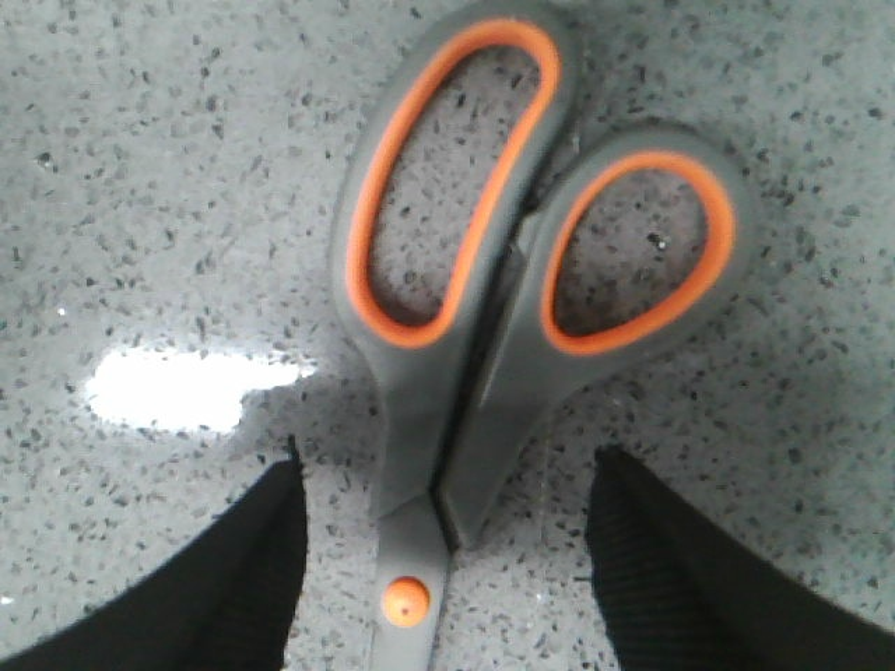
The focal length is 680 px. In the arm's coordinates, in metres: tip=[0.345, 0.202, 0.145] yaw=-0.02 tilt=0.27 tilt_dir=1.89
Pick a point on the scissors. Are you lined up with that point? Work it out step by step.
Scissors: pixel (462, 406)
Going straight down, the gripper lands at: (465, 466)
Error right in the picture ≈ 0.000 m
Error up in the picture ≈ 0.012 m
Picture right, in the arm's axes = (cos(yaw), sin(yaw)) = (cos(-0.02), sin(-0.02)) = (1.000, -0.020)
Picture up, in the arm's axes = (-sin(yaw), cos(yaw)) = (0.020, 1.000)
Move = error right × picture right + error up × picture up = 0.000 × (1.000, -0.020) + 0.012 × (0.020, 1.000) = (0.000, 0.012) m
New position = tip + move = (0.345, 0.202) + (0.000, 0.012) = (0.345, 0.214) m
Length of the move = √(0.000² + 0.012²) = 0.012 m
Lined up (within 0.02 m)? 0.012 < 0.02, so yes
